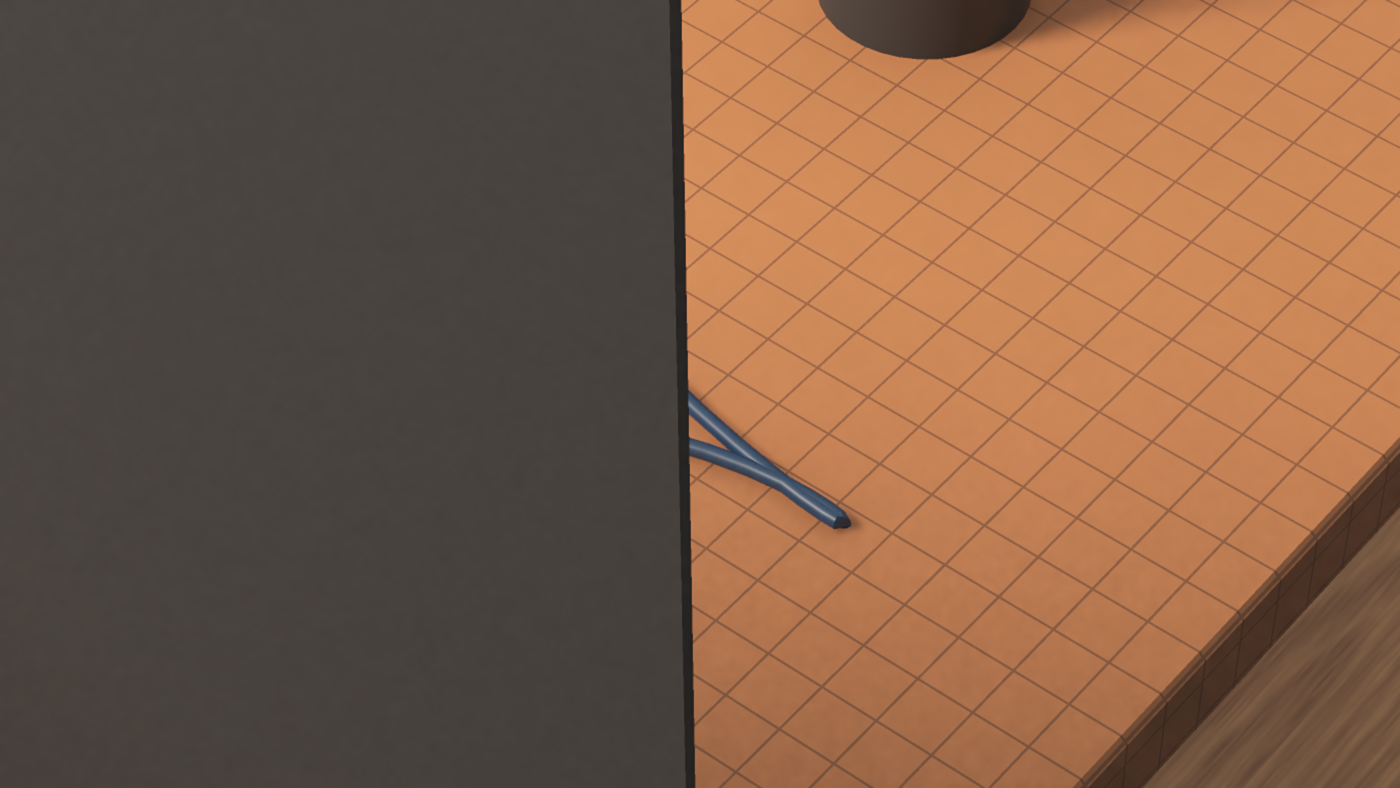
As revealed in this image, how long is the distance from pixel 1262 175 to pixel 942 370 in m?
0.11

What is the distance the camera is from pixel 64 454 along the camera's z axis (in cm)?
66.3

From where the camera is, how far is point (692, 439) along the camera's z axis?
0.95 metres

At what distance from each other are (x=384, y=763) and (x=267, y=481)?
0.08m

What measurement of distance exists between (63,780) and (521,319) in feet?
0.58

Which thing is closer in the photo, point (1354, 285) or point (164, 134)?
point (164, 134)

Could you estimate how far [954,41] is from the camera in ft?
3.42

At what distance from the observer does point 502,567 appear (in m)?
0.66

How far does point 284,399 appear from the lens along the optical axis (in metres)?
0.64

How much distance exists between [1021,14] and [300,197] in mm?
480

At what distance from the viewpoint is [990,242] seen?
1.00 meters

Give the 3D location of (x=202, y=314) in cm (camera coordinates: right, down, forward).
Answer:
(-8.1, -1.3, 62.9)

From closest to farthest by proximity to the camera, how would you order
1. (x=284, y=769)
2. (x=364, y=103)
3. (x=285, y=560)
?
(x=364, y=103) → (x=285, y=560) → (x=284, y=769)

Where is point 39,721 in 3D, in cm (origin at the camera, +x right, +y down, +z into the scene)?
(-12.4, 6.2, 72.3)

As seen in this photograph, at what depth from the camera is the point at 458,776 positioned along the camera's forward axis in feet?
2.32

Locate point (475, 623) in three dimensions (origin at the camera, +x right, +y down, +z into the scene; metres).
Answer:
(-0.039, 0.040, 0.673)

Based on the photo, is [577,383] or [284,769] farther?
[284,769]

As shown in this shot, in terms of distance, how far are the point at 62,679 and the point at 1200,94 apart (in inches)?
16.99

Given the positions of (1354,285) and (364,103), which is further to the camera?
(1354,285)

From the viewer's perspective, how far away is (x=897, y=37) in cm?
104.2

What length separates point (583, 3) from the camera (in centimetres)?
56.1

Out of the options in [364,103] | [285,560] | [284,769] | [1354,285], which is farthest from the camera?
[1354,285]

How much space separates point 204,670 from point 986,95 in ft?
1.30
